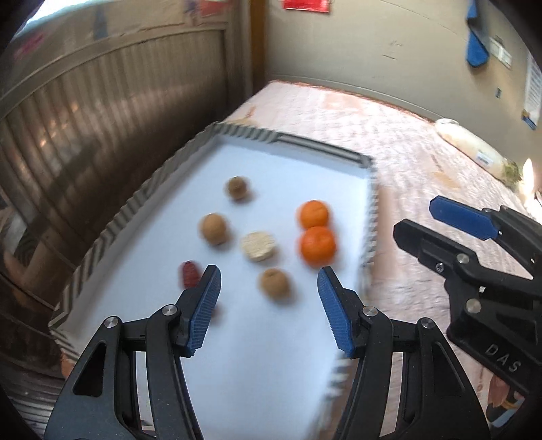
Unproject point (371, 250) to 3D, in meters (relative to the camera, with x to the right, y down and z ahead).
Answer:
(0.080, 0.022, 0.146)

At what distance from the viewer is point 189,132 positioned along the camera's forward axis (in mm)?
443

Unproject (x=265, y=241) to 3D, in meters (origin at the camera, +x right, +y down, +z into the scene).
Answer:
(-0.002, 0.017, 0.171)

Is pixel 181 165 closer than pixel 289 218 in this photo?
No

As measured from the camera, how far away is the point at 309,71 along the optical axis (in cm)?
62.7

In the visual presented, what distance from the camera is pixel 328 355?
12.7 centimetres

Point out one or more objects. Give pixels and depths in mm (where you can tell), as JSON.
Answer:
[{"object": "white tray", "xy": [257, 159], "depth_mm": 267}, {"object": "white bottle", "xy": [474, 149]}, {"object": "metal shutter", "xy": [102, 112]}, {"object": "pale ridged cake", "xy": [257, 245], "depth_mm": 170}]

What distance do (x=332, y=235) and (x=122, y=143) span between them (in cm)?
33.3

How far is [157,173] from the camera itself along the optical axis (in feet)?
0.657

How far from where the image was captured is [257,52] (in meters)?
0.561

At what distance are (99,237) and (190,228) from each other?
0.094 m

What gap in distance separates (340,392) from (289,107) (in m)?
0.468

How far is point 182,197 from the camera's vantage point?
0.224m

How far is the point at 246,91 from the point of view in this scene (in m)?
0.650

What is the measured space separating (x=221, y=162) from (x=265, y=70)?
65.5cm

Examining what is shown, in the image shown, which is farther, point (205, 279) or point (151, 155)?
point (151, 155)

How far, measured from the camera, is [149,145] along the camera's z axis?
325mm
